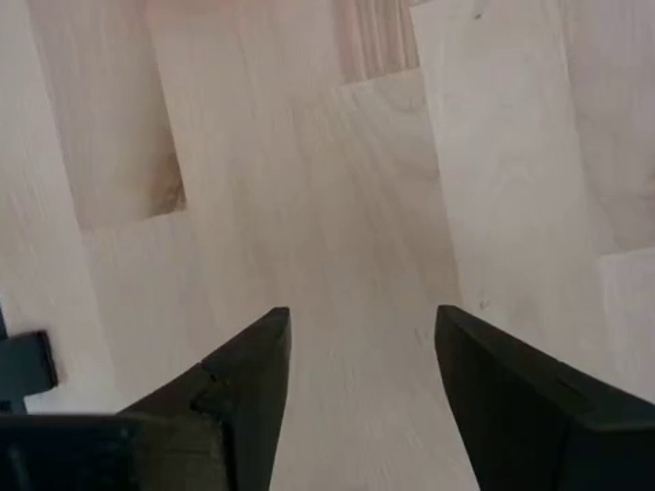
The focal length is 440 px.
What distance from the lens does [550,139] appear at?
5.86 inches

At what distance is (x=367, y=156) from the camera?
0.156 meters

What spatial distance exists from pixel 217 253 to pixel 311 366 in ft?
0.182

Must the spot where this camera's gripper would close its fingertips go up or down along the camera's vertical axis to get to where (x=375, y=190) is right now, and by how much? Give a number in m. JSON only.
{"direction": "up", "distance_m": 0.039}

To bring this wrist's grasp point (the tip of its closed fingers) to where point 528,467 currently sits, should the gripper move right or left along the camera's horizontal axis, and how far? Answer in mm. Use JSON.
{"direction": "right", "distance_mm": 23}

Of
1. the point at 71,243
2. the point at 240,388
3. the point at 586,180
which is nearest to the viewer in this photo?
the point at 240,388

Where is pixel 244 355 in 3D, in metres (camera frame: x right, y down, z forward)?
(-0.014, 0.019, 0.076)

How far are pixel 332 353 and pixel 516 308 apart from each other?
0.221 feet

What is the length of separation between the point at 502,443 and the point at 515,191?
99 millimetres

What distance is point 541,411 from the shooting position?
2.53 inches

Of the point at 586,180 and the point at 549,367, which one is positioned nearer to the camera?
the point at 549,367

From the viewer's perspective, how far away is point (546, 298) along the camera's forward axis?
0.506 feet

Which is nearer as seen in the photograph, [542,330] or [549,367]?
[549,367]

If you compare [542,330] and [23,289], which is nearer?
[542,330]

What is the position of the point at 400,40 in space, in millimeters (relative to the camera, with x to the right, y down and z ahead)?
(25, -70, 151)

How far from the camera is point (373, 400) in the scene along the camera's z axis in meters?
0.165

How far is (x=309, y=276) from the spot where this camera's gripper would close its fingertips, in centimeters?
5.6

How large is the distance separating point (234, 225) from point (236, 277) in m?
0.019

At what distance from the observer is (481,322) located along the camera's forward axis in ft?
0.314

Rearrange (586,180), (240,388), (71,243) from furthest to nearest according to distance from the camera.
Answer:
(71,243), (586,180), (240,388)

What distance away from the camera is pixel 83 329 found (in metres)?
0.175

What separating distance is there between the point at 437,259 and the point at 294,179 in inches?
2.30

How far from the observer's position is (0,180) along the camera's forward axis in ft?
0.565

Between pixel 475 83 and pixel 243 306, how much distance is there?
0.373 feet

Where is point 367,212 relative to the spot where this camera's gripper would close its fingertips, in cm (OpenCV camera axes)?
(0.6, -3.1, 4.9)

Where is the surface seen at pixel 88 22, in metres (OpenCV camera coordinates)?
(-0.089, -0.083, 0.162)

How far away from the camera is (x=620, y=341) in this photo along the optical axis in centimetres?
15.3
